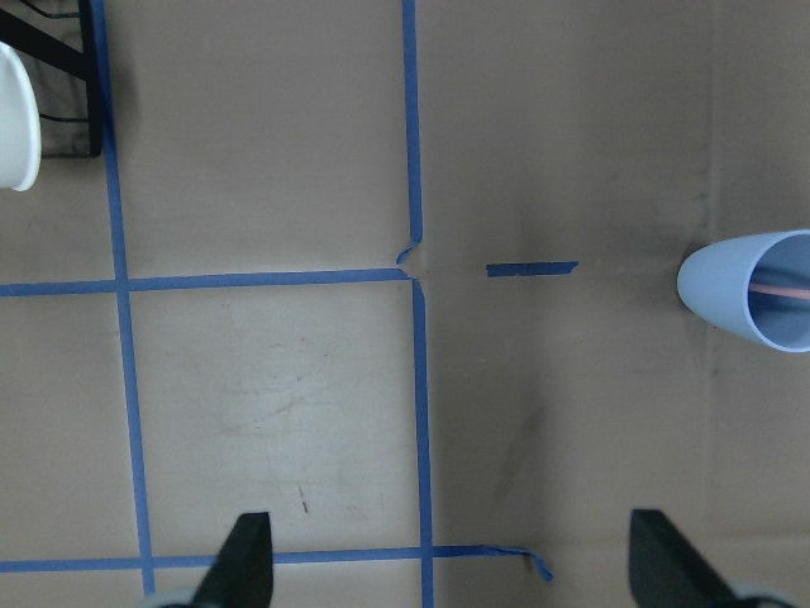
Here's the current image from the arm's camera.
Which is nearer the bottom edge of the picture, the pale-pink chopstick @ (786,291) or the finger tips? the finger tips
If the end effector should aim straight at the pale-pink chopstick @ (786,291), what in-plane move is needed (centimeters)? 26.5 to the right and 3.9 up
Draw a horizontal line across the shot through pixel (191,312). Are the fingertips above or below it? below
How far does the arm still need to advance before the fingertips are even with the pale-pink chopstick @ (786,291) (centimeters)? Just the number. 27.3
